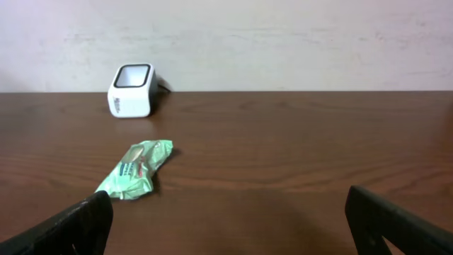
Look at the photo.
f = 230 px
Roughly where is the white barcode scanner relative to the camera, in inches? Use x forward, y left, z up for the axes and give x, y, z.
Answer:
(19.0, 7.6, 3.1)
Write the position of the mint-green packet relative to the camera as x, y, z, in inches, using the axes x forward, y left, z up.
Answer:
(11.5, 4.8, -2.9)
